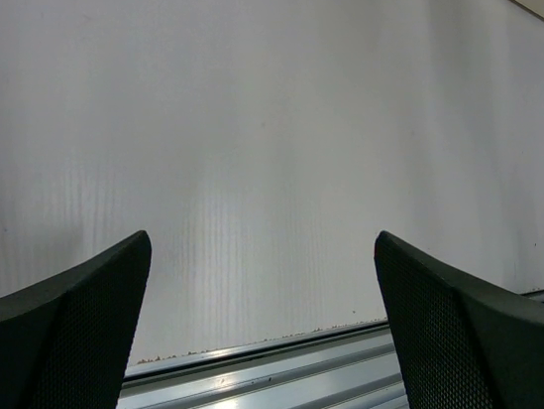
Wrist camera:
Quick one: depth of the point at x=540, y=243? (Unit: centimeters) 52.6 centimetres
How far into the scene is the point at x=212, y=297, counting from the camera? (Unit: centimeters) 27.3 centimetres
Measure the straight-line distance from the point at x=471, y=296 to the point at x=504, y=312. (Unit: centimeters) 1.1 centimetres
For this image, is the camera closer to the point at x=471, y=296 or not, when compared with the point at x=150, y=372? yes
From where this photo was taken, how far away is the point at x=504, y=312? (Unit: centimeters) 7.6 centimetres
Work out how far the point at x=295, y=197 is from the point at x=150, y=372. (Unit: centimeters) 16.3 centimetres
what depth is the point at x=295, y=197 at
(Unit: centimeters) 31.5 centimetres
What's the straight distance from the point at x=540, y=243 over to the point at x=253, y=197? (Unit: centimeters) 44.9 centimetres
